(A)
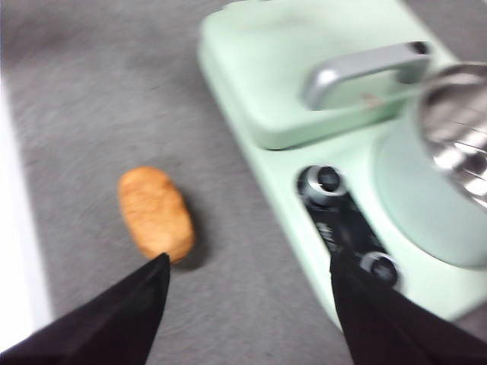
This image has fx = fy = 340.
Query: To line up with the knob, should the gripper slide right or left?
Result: right
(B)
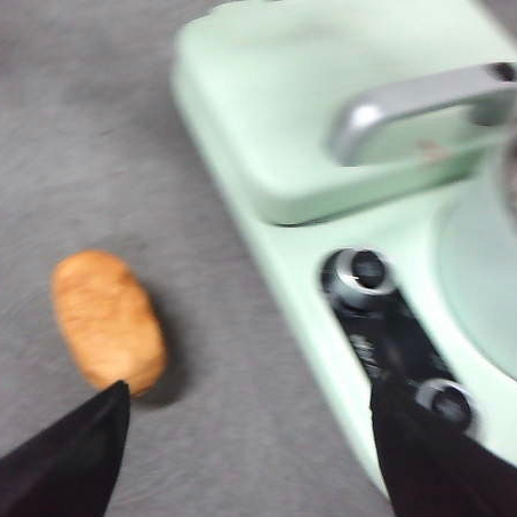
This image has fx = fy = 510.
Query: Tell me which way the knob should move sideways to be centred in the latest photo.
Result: left
